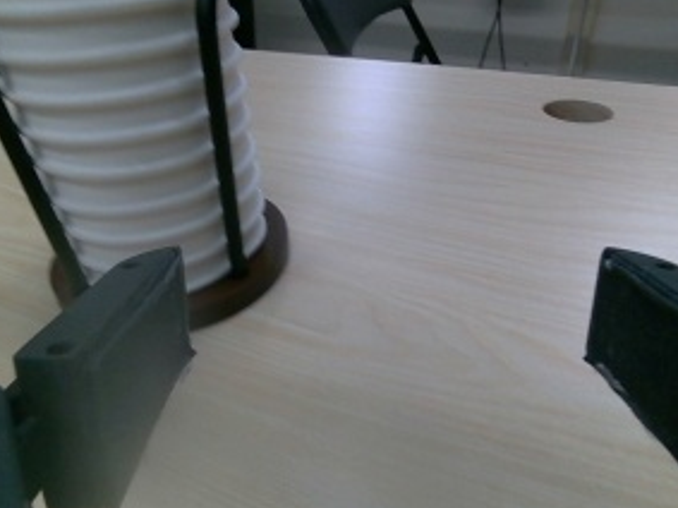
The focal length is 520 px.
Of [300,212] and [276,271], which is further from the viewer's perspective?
[300,212]

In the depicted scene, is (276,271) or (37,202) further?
(276,271)

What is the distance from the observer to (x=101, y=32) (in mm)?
152

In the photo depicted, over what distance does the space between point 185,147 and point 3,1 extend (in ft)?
0.21

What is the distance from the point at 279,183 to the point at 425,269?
0.12 m

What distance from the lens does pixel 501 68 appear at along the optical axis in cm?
153.6

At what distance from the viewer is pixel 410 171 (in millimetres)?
316

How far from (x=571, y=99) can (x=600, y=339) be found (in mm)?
370

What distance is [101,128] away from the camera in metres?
0.17

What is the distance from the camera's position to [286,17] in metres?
1.66

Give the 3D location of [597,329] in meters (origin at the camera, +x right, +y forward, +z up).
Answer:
(0.046, 0.093, -0.014)

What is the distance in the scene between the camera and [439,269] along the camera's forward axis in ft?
0.77

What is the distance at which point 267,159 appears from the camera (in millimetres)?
337

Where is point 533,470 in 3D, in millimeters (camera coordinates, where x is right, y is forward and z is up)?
(57, 153, -64)

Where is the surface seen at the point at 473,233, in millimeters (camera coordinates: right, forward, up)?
(66, 258, 10)

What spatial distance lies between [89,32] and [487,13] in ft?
5.04

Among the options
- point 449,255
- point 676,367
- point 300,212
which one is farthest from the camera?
point 300,212

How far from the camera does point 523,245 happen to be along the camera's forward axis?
0.810 ft

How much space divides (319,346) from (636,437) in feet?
0.35

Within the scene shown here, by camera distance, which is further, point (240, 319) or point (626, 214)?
point (626, 214)

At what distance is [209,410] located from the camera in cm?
17.6

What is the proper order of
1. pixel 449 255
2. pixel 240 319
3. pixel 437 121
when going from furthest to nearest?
pixel 437 121 > pixel 449 255 > pixel 240 319

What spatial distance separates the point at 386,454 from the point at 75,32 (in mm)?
156
